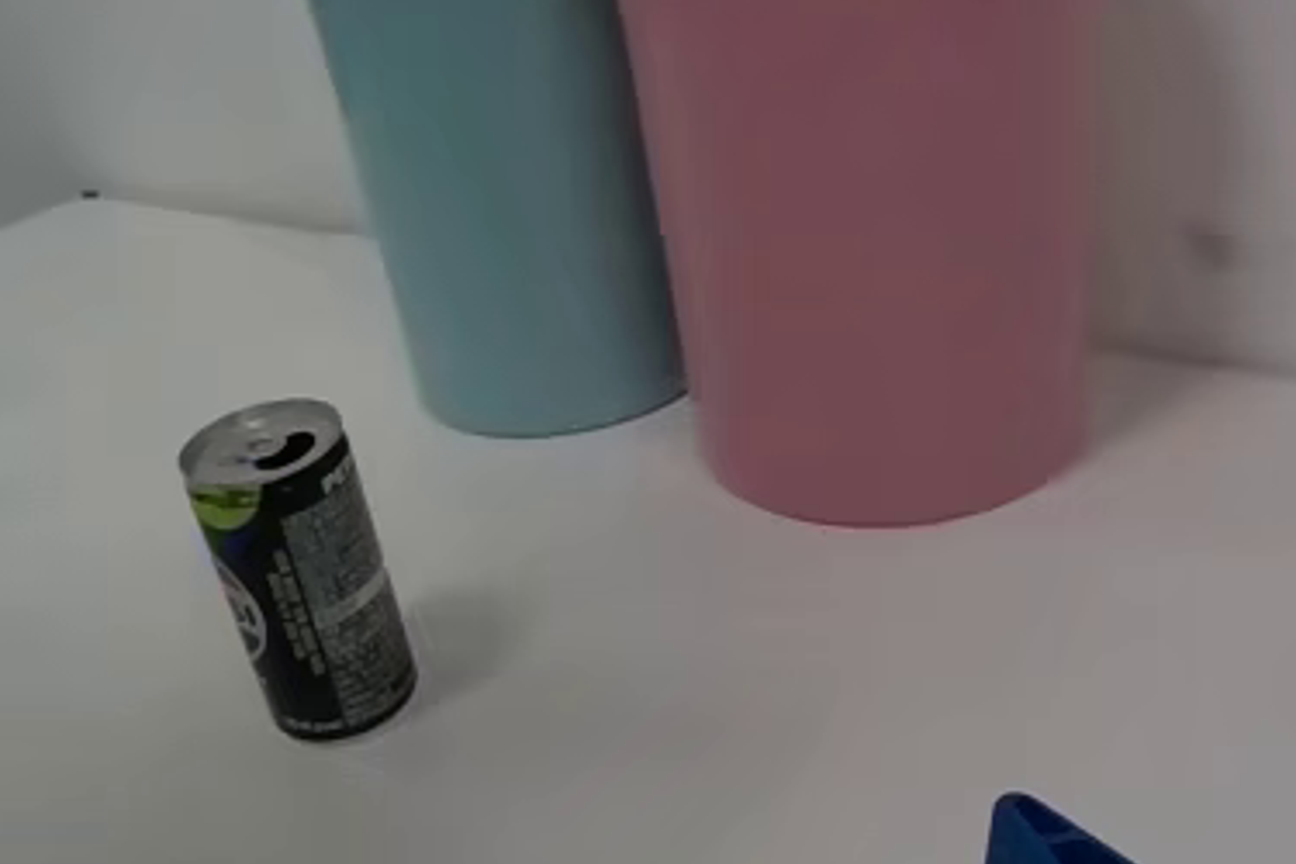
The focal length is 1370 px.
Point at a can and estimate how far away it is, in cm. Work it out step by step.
Location: (302, 575)
Endpoints: (249, 410), (357, 734)
Span in pixels = sqrt((357 - 249)^2 + (734 - 410)^2) = 342 px
Physical span ≈ 11.1 cm
Distance from the camera = focal length * physical span / span in pixels = 1370 * 11.1 / 342 = 44.5 cm
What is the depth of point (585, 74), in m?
0.521
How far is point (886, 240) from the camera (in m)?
0.430
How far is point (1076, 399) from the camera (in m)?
0.488
